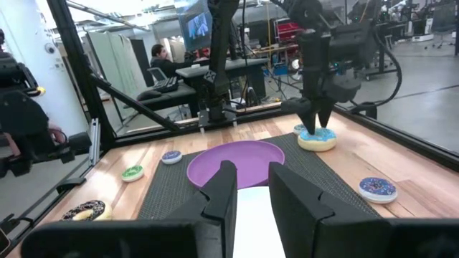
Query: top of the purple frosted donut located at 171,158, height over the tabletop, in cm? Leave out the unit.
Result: 1.6
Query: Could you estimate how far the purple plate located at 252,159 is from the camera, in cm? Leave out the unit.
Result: 50.8
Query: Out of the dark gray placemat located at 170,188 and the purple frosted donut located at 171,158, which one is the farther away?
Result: purple frosted donut
